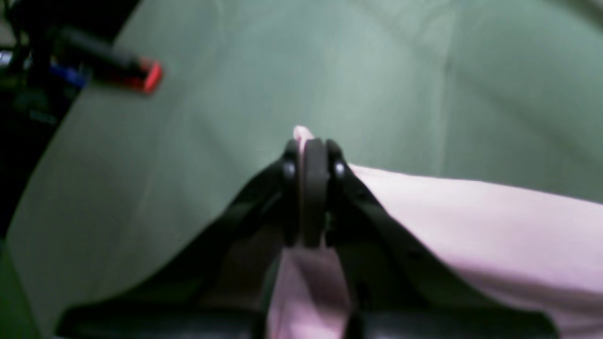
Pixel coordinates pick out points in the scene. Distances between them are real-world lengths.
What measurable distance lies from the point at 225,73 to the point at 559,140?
328mm

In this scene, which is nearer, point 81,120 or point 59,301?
point 59,301

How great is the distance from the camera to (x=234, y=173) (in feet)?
0.734

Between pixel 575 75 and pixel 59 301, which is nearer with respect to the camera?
pixel 59 301

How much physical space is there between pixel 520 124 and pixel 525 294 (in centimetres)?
15.4

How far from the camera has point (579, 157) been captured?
0.756 feet

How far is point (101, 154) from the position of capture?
0.752 ft

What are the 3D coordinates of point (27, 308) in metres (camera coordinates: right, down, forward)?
(-0.212, 0.103, 0.189)

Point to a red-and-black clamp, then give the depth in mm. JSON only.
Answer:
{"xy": [141, 77], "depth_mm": 248}

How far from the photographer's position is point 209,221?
8.24 inches

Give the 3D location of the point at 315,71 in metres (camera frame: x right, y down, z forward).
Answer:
(0.009, -0.103, 0.263)

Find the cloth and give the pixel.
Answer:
[471, 221]

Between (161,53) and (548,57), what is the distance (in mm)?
410

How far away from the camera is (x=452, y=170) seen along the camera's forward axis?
0.226 m

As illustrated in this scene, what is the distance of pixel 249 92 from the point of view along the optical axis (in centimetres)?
25.2

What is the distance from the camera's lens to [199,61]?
26.4 cm

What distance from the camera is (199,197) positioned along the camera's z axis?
217mm

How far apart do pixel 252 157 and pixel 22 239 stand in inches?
7.81
